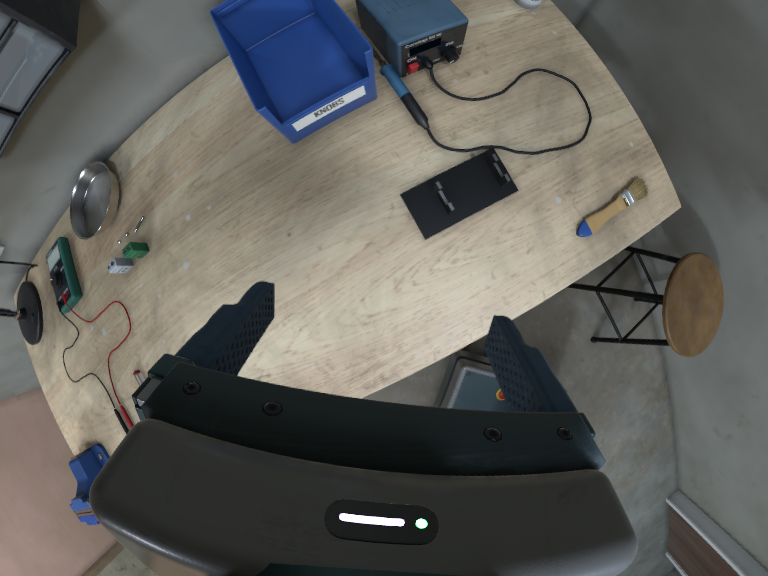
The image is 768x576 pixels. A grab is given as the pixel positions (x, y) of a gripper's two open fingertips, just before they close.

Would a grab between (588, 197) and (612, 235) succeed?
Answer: Yes

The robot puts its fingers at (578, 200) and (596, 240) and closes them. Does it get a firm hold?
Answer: No

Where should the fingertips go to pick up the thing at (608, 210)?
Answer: [[609, 184], [626, 223]]

